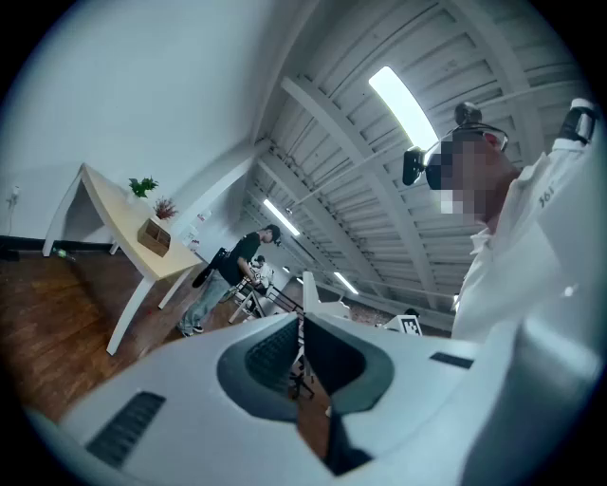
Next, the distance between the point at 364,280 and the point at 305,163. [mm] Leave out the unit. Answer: 3168
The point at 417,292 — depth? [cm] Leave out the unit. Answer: 306.1
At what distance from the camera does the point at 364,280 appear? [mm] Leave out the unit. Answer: 3620
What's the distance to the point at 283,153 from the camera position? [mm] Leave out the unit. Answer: 2481
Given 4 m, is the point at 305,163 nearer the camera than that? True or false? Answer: true
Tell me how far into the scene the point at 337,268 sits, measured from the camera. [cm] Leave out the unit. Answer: 517.4
